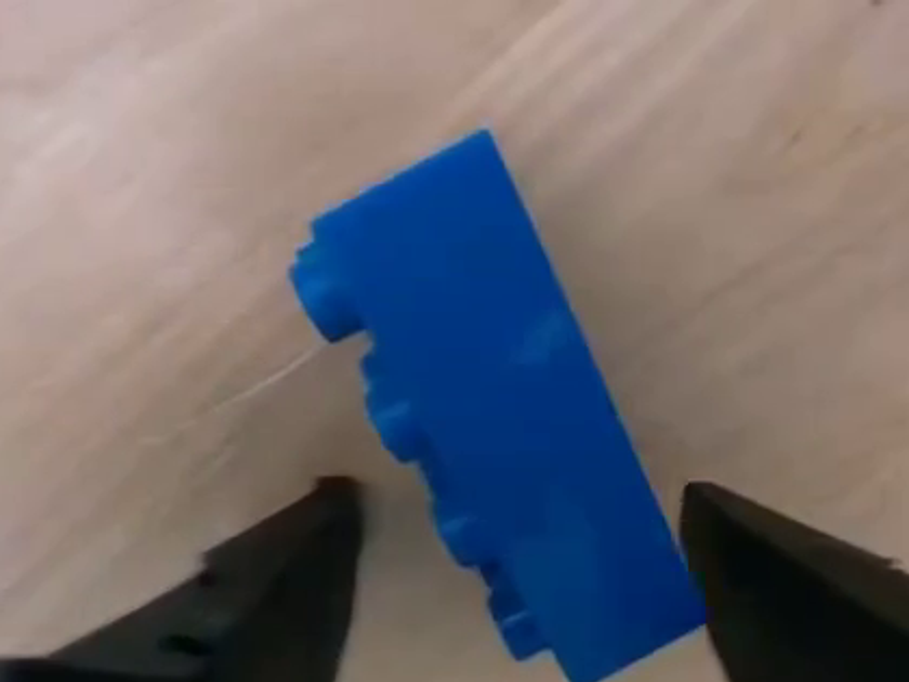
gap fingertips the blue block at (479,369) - 4.2 centimeters
